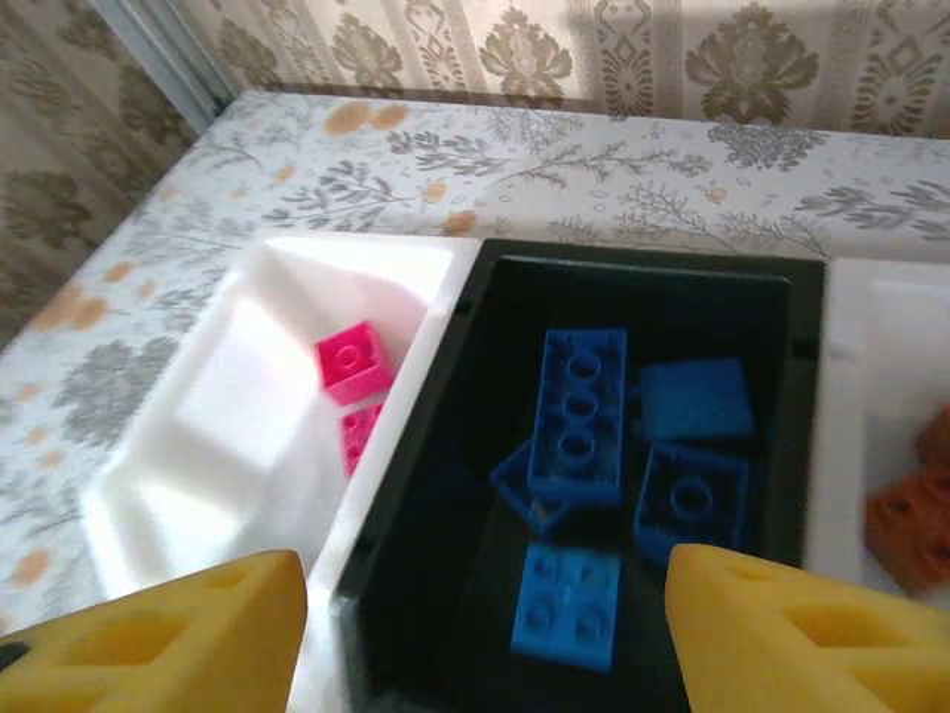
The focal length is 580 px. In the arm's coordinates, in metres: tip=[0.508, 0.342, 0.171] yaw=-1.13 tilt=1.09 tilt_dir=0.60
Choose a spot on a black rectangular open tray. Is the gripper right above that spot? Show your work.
Black rectangular open tray: at (432, 492)
Going straight down, the gripper lands at: (586, 666)
Error right in the image: about -0.043 m
Error up in the image: about 0.052 m
Image right, in the arm's axes = (cos(yaw), sin(yaw)) = (cos(-1.13), sin(-1.13)) = (0.427, -0.904)
Image up, in the arm's axes = (-sin(yaw), cos(yaw)) = (0.904, 0.427)
Move = error right * image right + error up * image up = -0.043 * (0.427, -0.904) + 0.052 * (0.904, 0.427) = (0.029, 0.061) m
Goal = tip + move = (0.508, 0.342) + (0.029, 0.061) = (0.537, 0.403) m
Distance to move = sqrt(0.029^2 + 0.061^2) = 0.068 m
Lined up (within 0.02 m)? 0.068 >= 0.02, so no
